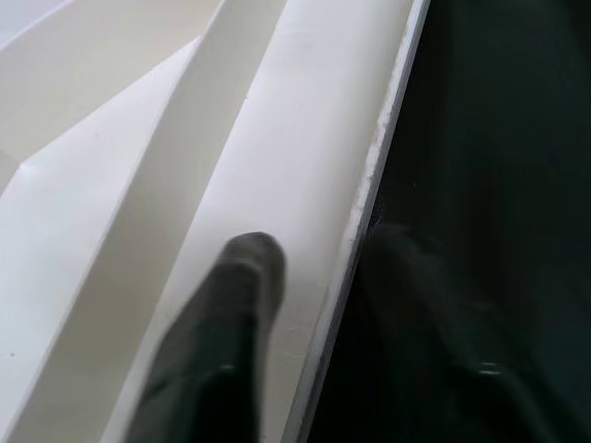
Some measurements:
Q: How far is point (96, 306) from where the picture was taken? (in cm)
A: 10
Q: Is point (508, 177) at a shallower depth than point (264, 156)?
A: Yes.
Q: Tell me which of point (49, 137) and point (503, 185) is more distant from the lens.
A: point (49, 137)
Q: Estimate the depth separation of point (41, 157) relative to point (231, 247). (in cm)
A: 7
